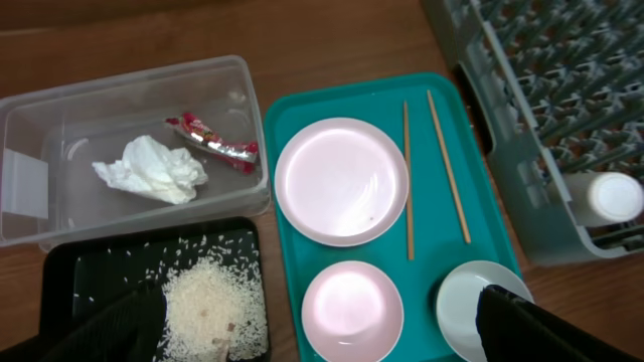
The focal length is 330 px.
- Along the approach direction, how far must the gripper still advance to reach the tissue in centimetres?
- 32.0 cm
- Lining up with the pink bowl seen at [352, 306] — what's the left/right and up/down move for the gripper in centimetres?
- right 3.8 cm / down 25.7 cm
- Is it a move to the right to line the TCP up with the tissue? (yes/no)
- no
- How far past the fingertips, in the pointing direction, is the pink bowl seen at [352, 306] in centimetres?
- 23.7 cm
